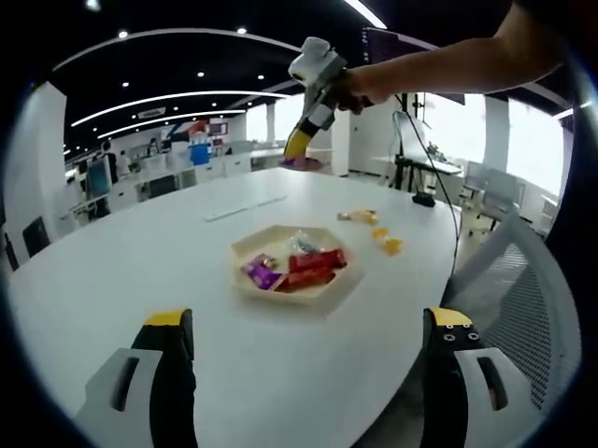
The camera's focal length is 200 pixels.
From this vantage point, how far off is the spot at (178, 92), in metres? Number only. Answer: 3.319
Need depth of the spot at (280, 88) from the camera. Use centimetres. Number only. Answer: 475.6
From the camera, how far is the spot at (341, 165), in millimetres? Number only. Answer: 4553
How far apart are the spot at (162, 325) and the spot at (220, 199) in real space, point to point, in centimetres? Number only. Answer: 71.8
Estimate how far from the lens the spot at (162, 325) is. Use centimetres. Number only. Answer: 7.2
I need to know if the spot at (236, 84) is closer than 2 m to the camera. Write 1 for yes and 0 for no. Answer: 0
